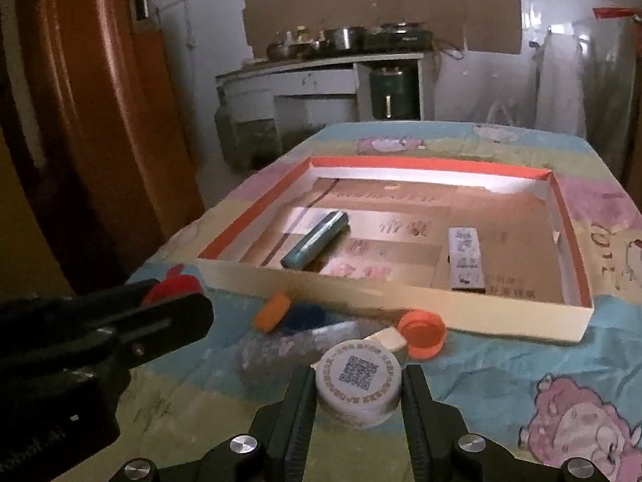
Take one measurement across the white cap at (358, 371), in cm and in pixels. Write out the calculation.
Physical size ≈ 3.0 cm
Edge pixels: (358, 339), (358, 427)
Apparent size = 427 − 339 = 88 px
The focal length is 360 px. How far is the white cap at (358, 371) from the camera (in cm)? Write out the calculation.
Depth = focal length × physical size ÷ apparent size = 360 × 3.0 ÷ 88 = 12.3 cm
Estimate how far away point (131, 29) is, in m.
0.252
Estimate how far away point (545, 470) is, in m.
0.070
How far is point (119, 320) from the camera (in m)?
0.099
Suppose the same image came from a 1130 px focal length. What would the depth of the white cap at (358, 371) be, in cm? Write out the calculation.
Depth = focal length × physical size ÷ apparent size = 1130 × 3.0 ÷ 88 = 38.5 cm
